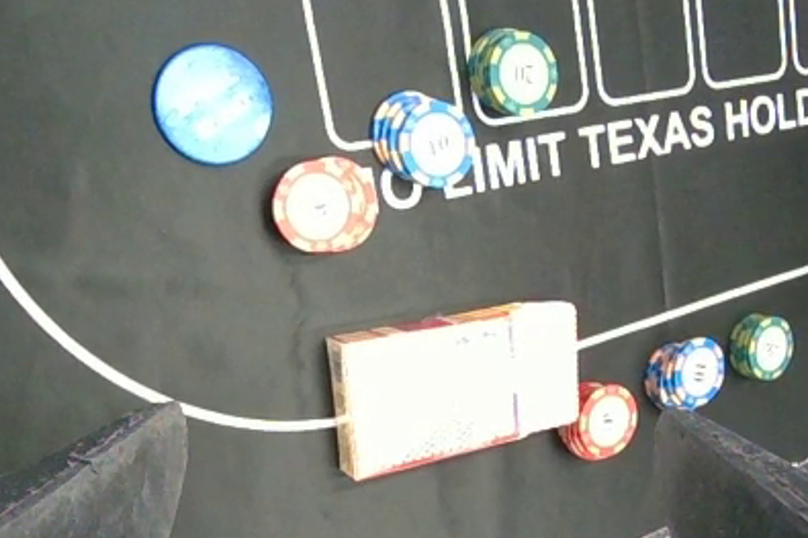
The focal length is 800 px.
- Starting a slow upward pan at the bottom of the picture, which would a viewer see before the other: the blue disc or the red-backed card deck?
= the red-backed card deck
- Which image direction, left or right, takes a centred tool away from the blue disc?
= right
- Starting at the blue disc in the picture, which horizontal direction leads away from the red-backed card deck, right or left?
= left
